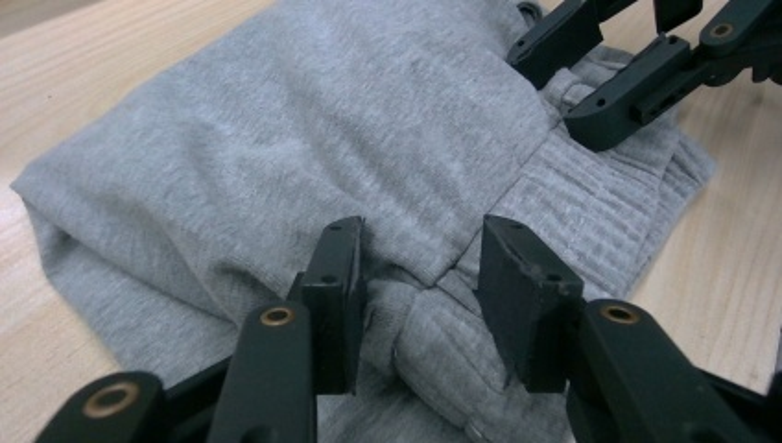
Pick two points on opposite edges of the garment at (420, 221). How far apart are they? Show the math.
Physical span ≈ 22.3 cm
Endpoints: (32, 221), (675, 221)
Span in the image = 675 - 32 = 643 px
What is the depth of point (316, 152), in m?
0.123
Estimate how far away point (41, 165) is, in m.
0.125
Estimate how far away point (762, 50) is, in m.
0.117
